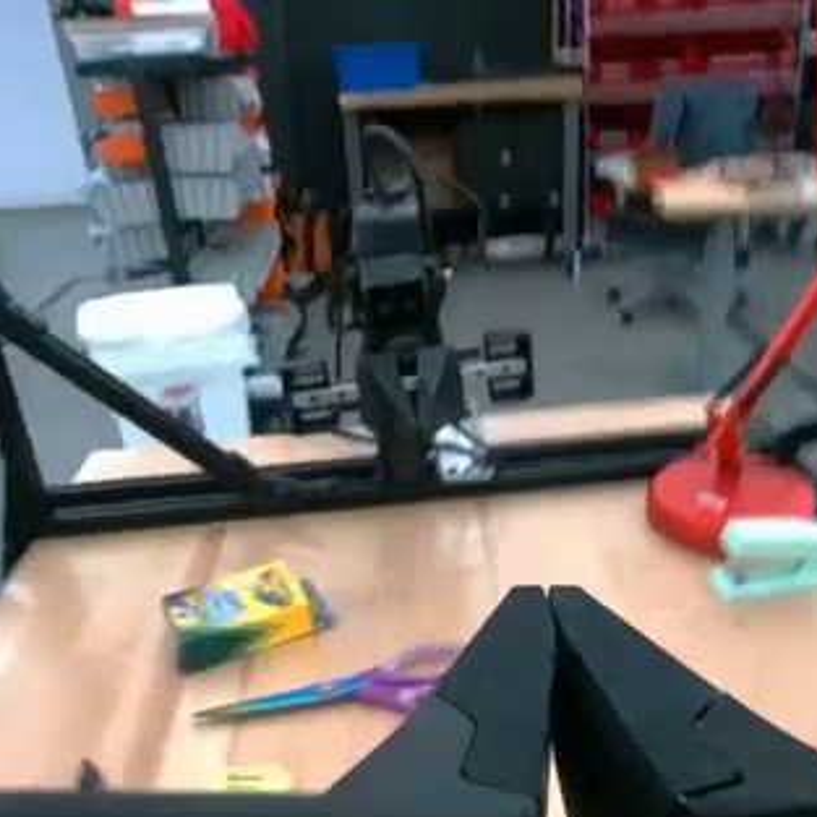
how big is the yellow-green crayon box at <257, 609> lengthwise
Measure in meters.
approx. 0.105m
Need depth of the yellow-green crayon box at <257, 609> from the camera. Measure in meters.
approx. 0.632m
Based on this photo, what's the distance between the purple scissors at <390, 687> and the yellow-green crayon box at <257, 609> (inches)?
approx. 4.9in
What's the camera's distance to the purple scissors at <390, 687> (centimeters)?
approx. 57.9cm
